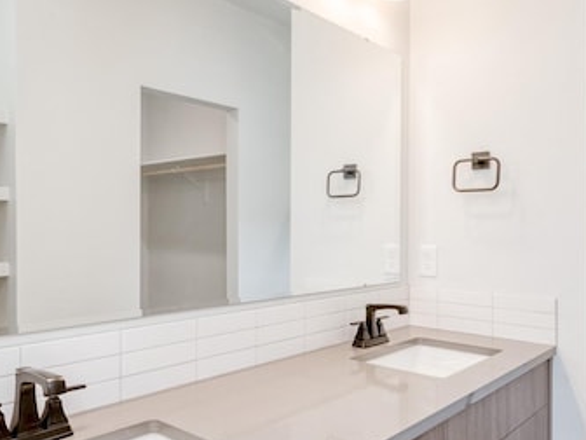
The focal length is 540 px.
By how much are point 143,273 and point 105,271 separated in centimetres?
9

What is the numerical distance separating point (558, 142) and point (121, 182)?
1386 mm

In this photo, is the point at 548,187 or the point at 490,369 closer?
the point at 490,369

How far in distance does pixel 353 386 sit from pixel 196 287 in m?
0.46

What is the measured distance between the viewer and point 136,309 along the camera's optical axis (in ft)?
4.05

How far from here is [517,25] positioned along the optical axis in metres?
1.87

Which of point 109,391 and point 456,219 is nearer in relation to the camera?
point 109,391

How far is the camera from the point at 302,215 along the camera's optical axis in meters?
1.75

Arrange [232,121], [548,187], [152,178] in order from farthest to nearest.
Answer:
[548,187] → [232,121] → [152,178]

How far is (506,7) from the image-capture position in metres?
1.89

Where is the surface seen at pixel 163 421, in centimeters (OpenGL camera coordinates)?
(-25, -39, -104)

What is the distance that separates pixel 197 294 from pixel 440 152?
1138 millimetres

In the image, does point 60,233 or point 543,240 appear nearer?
point 60,233

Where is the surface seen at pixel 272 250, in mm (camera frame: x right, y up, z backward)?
(-60, -92, -1605)

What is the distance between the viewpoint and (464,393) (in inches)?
47.7

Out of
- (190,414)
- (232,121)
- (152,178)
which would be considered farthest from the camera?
(232,121)

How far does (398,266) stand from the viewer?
2.06m

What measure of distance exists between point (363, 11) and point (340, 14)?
0.41 feet

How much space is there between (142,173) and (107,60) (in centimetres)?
26

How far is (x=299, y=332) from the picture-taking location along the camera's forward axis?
1.61 m

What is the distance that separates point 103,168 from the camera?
1.20 metres

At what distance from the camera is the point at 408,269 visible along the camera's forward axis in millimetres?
2110

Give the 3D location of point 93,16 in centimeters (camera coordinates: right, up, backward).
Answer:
(-44, 44, -119)
